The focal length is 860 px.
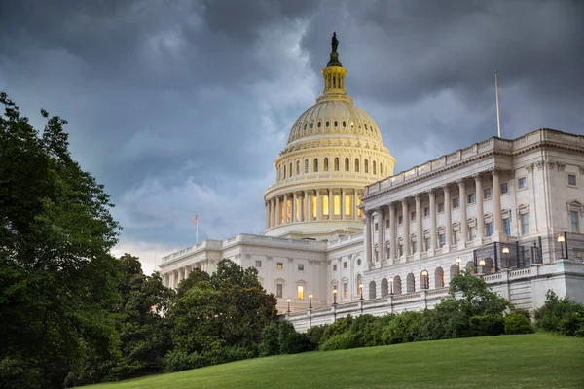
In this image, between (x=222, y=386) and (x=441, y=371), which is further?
(x=222, y=386)

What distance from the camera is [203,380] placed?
60.1 m

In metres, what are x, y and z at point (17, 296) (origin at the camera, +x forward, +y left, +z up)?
(41.47, 13.33, -4.93)

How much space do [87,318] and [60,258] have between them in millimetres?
3491

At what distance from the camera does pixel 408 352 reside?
57.0 m

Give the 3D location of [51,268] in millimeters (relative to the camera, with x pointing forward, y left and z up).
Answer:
(45000, 12672, -3917)

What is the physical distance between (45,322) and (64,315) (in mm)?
1206

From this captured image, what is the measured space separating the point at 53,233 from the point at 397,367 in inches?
806

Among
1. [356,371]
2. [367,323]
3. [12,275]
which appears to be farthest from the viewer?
[367,323]

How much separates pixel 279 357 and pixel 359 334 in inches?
300

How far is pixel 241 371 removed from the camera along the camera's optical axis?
63469mm

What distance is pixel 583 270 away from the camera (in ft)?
217

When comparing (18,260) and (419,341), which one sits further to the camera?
(419,341)

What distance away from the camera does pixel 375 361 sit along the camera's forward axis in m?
54.8

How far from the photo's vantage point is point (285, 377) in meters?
51.4

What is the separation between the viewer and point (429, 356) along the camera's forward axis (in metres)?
52.5

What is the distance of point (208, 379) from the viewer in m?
60.2

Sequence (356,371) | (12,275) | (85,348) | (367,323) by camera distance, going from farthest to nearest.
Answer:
(367,323) > (85,348) > (356,371) > (12,275)

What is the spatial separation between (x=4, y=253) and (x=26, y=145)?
6135mm

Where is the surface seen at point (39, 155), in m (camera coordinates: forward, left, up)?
(46.44, 13.71, 2.14)

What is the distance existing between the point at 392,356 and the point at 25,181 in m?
25.9

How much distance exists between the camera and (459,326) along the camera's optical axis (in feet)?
214

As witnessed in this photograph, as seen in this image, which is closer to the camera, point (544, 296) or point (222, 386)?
point (222, 386)
